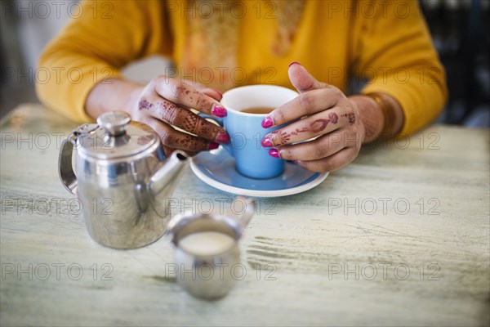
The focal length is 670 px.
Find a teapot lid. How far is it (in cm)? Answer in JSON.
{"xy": [115, 136], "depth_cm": 59.8}
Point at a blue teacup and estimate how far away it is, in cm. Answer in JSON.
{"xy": [252, 127], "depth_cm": 69.1}
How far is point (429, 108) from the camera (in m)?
0.872
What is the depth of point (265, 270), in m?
0.626
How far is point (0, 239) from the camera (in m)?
0.656
